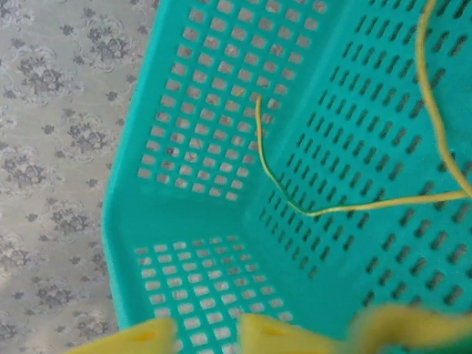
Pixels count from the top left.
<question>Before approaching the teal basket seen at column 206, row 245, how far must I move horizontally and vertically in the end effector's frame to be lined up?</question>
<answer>1 mm right; 66 mm down</answer>
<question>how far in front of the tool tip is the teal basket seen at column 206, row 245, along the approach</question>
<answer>~144 mm</answer>
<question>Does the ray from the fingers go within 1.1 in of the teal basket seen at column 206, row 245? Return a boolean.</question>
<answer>false</answer>
